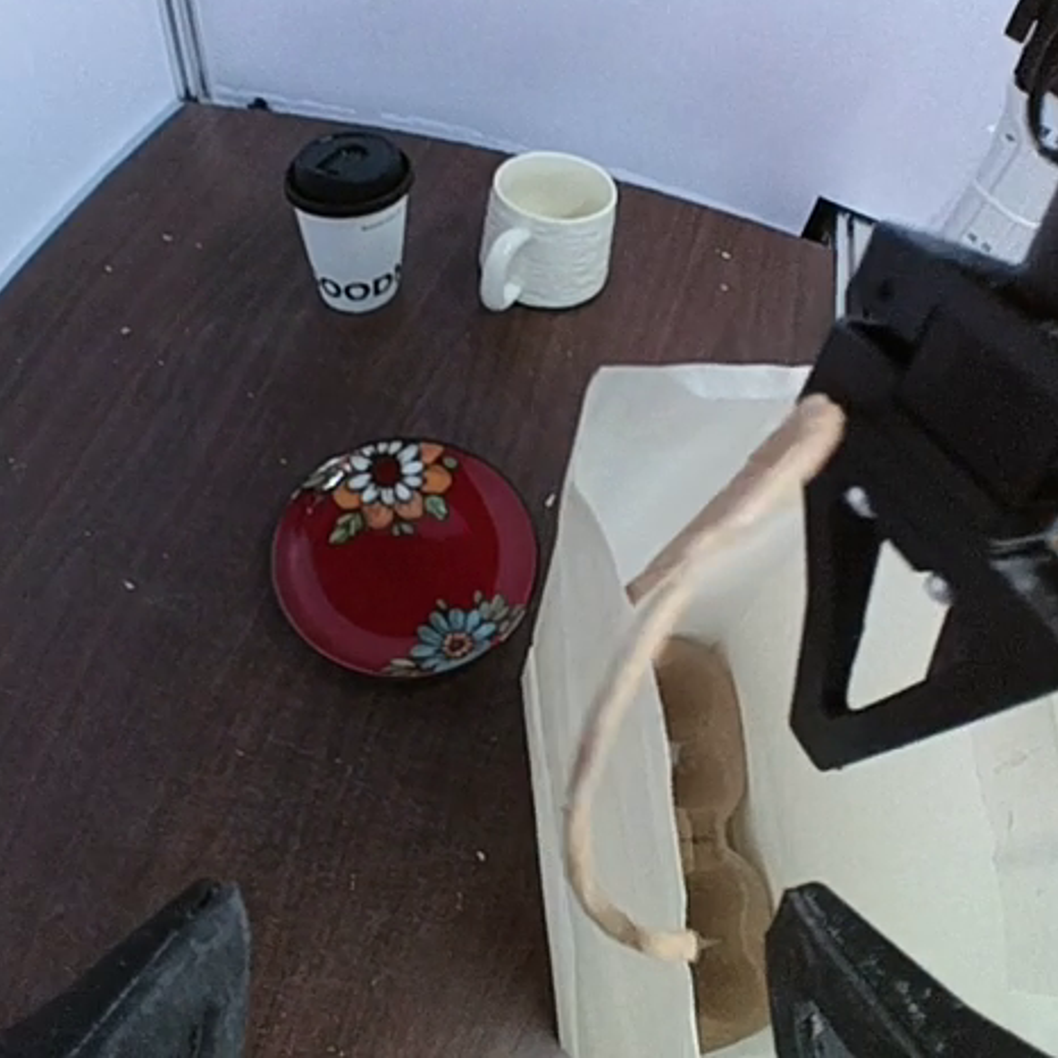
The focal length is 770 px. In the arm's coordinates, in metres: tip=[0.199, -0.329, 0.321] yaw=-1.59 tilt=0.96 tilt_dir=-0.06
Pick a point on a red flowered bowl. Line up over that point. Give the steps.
Red flowered bowl: at (407, 555)
Spot straight below the gripper: (474, 941)
Gap right in the image ≈ -0.045 m
Gap up in the image ≈ 0.220 m
Image right, in the arm's axes = (cos(yaw), sin(yaw)) = (cos(-1.59), sin(-1.59)) = (-0.019, -1.000)
Image up, in the arm's axes = (-sin(yaw), cos(yaw)) = (1.000, -0.019)
Move = gap right × image right + gap up × image up = -0.045 × (-0.019, -1.000) + 0.220 × (1.000, -0.019) = (0.221, 0.041) m
Target = tip + move = (0.199, -0.329) + (0.221, 0.041) = (0.420, -0.288) m
Length of the move = √(0.221² + 0.041²) = 0.225 m
Lined up to begin with (within 0.02 m)? 0.225 ≥ 0.02, so no
